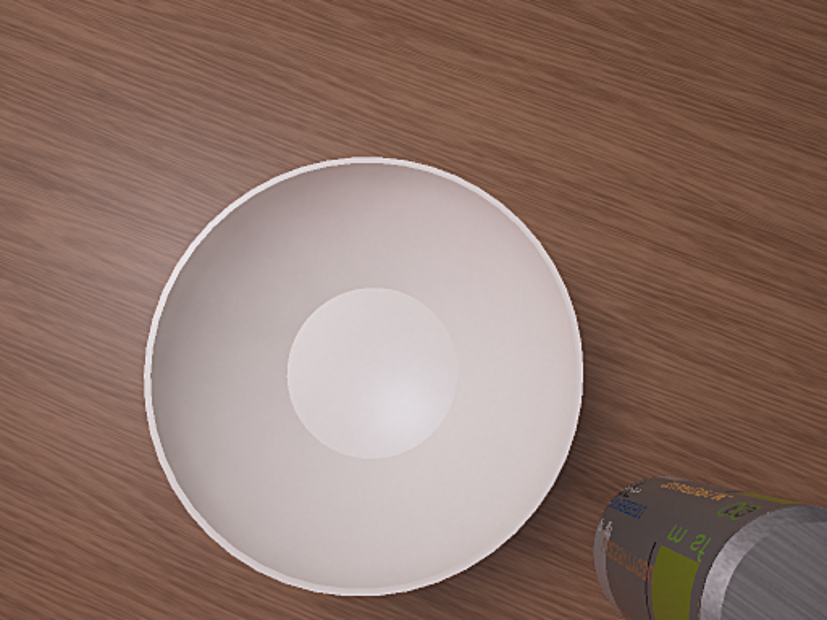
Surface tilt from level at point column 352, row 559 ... 54°
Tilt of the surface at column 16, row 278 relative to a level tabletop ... 0°
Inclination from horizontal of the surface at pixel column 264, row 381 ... 37°
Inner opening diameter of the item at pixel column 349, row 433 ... 17.9 centimeters
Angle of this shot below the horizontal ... 78°
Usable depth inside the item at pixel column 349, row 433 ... 5.0 centimeters
